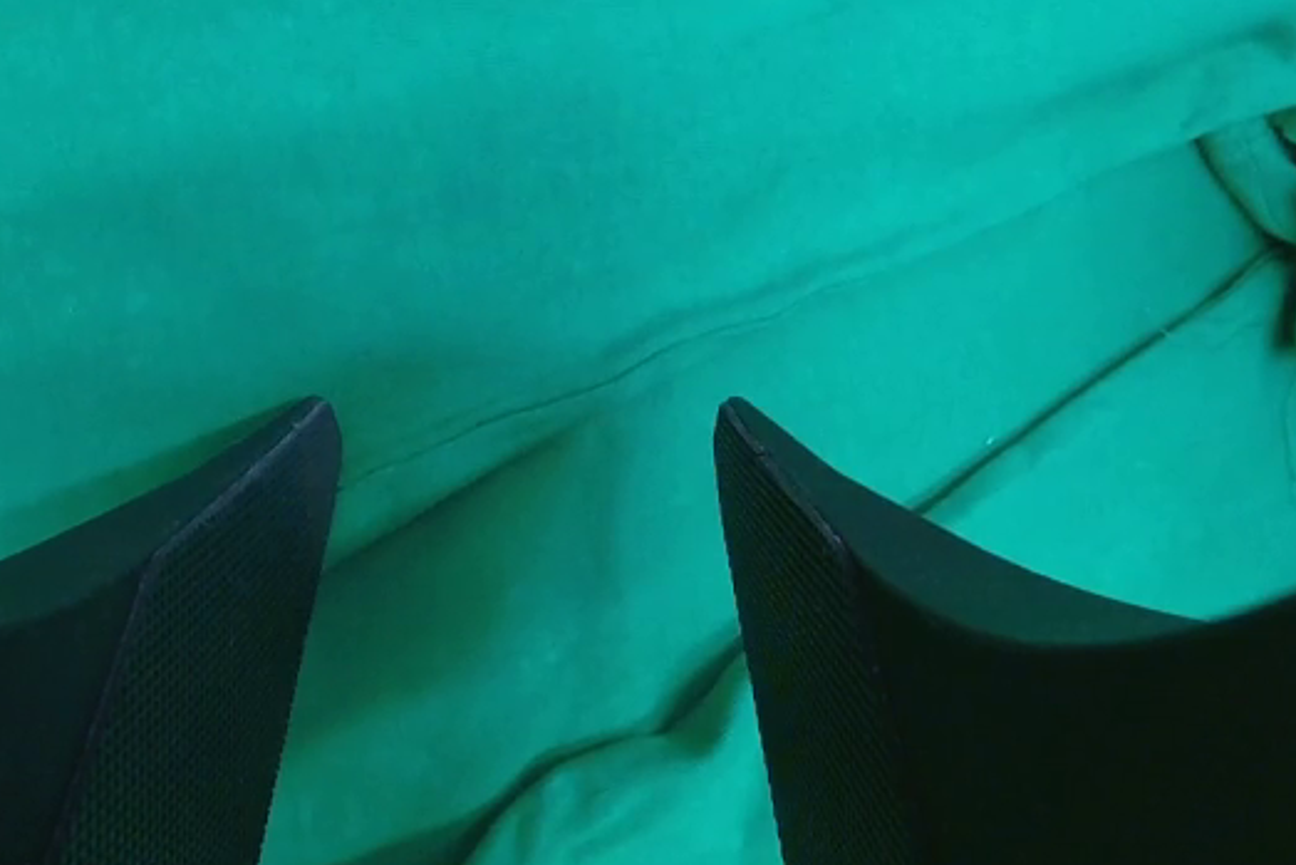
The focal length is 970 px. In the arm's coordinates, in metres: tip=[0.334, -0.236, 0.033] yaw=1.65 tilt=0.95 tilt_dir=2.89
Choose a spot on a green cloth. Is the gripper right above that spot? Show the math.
Green cloth: at (531, 127)
Going straight down, the gripper lands at: (491, 413)
Error right in the image ≈ 0.006 m
Error up in the image ≈ 0.048 m
Image right, in the arm's axes = (cos(yaw), sin(yaw)) = (cos(1.65), sin(1.65)) = (-0.079, 0.997)
Image up, in the arm's axes = (-sin(yaw), cos(yaw)) = (-0.997, -0.079)
Move = error right · image right + error up · image up = 0.006 · (-0.079, 0.997) + 0.048 · (-0.997, -0.079) = (-0.048, 0.002) m
New position = tip + move = (0.334, -0.236) + (-0.048, 0.002) = (0.286, -0.234) m
Distance to move = √((-0.048)² + 0.002²) = 0.048 m
Lined up (within 0.02 m)? 0.048 ≥ 0.02, so no
